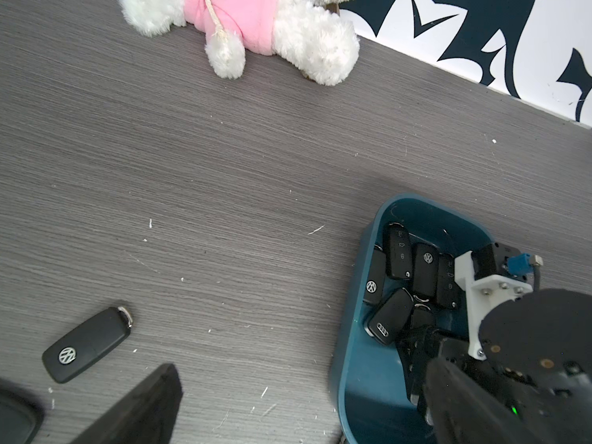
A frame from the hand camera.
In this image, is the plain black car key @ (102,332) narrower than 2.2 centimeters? No.
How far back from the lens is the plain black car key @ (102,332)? Estimated at 241 millimeters.
